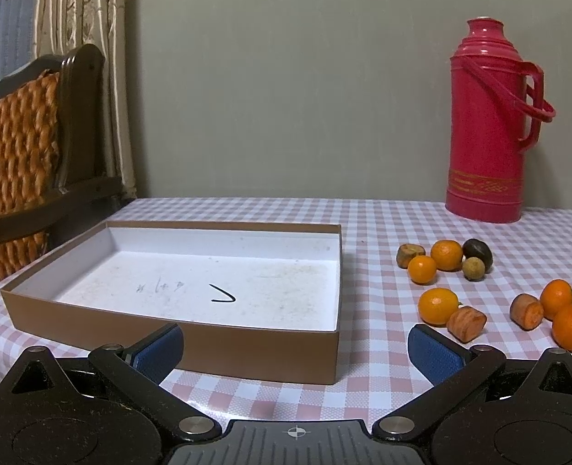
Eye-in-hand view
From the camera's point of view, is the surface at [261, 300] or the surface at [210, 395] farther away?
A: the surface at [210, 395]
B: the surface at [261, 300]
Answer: B: the surface at [261, 300]
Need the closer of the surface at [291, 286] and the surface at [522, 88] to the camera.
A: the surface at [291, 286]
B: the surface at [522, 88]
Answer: A: the surface at [291, 286]
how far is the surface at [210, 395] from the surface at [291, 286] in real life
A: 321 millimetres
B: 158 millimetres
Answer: B: 158 millimetres
